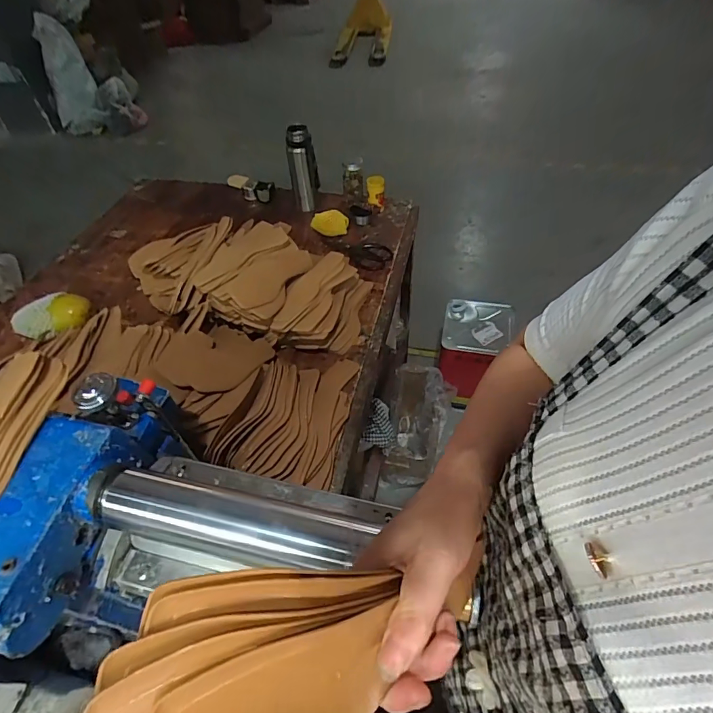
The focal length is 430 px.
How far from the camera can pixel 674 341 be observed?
0.211 m

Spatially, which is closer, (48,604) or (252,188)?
(48,604)

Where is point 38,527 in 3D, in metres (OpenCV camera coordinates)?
(-0.255, 0.137, 0.343)

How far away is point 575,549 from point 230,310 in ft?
2.368

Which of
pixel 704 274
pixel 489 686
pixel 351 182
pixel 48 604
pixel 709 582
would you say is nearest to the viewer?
pixel 709 582

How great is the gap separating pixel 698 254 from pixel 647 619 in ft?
0.573

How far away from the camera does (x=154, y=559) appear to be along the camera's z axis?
406 millimetres

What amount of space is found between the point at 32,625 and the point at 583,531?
415 mm

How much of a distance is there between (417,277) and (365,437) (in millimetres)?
988

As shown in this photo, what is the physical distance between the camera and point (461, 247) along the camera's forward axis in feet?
6.522

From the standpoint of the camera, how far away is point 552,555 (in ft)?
0.756

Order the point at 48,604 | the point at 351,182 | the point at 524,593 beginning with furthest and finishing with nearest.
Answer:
the point at 351,182, the point at 48,604, the point at 524,593

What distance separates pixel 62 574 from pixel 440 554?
1.082 feet

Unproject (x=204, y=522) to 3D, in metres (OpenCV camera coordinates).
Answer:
(-0.127, 0.138, 0.357)

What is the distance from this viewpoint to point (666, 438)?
194 millimetres

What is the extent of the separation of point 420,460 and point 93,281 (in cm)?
100.2

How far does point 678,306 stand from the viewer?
0.216 m

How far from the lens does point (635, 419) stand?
0.698 ft

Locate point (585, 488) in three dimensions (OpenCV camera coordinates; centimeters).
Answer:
(12.0, 6.9, 22.5)

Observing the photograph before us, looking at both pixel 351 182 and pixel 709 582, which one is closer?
pixel 709 582

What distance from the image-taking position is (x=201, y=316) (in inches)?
31.62

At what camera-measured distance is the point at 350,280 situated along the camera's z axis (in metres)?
0.909

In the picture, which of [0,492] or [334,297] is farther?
[334,297]
